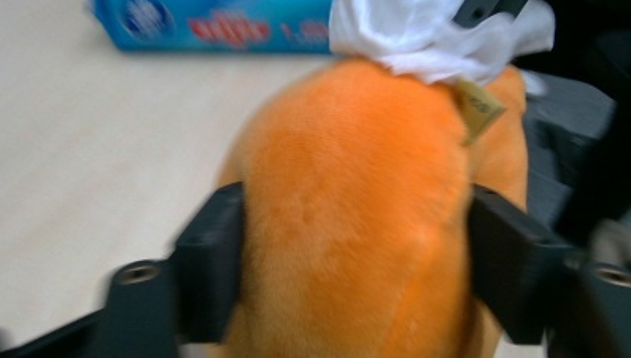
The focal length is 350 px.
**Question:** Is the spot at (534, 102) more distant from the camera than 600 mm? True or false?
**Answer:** true

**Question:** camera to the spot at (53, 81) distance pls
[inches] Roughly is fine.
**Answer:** That's 10 in.

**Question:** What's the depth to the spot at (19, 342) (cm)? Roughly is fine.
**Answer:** 15 cm.

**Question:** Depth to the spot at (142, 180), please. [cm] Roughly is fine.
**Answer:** I'd estimate 20 cm.

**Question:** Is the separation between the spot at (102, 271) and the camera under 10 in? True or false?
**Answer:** true

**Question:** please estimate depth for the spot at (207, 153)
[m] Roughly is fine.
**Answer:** Somewhere near 0.22 m.

